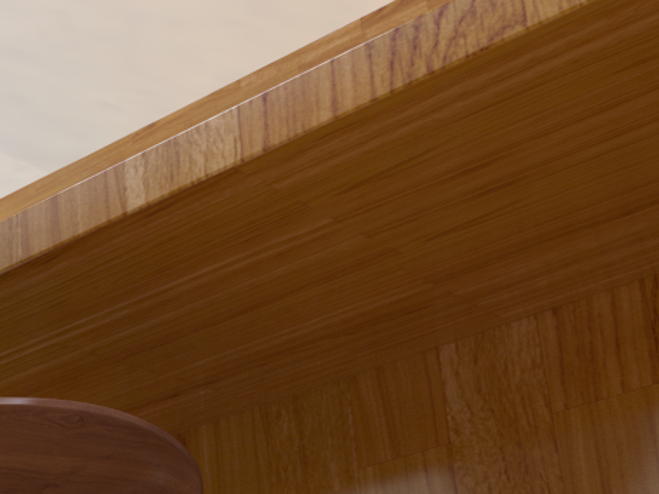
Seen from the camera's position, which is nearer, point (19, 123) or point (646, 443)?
point (646, 443)

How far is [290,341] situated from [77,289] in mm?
250

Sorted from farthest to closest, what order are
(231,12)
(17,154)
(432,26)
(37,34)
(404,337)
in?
(17,154)
(37,34)
(231,12)
(404,337)
(432,26)

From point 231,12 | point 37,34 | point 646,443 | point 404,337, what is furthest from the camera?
point 37,34

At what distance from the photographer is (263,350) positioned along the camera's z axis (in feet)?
4.20

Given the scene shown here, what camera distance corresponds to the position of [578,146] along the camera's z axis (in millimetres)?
947

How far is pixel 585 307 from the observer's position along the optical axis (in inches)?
48.4

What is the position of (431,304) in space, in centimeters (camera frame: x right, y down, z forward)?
(10, 6, 121)

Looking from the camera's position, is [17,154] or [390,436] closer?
[390,436]

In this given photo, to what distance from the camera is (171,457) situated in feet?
3.16

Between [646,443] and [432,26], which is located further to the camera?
[646,443]

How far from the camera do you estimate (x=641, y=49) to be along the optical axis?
2.73 feet

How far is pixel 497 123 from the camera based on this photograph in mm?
905

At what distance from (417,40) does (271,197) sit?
188mm

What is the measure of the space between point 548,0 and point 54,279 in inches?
19.5

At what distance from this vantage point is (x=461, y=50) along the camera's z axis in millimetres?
831

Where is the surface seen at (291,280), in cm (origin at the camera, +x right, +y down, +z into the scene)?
(-3, 3, 113)

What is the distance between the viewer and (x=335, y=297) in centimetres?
117

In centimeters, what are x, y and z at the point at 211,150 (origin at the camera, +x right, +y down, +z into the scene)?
(-9, -7, 95)

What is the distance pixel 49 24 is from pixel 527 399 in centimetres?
615

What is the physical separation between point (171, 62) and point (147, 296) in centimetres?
628

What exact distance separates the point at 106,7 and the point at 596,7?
20.2 feet

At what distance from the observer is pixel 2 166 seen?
9362mm
